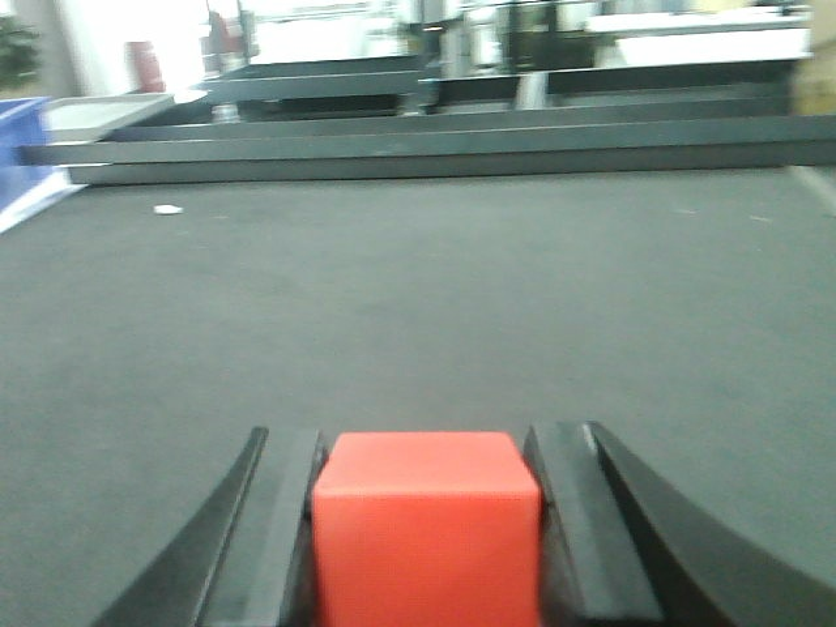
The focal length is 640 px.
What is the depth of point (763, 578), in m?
0.070
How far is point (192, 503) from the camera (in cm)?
48.0
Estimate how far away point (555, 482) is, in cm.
9.5
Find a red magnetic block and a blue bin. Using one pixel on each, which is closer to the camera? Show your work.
Red magnetic block: pixel (427, 516), depth ≈ 9.6 cm
Blue bin: pixel (21, 129), depth ≈ 121.8 cm
Comparison: 9.6 < 121.8
Closer: red magnetic block
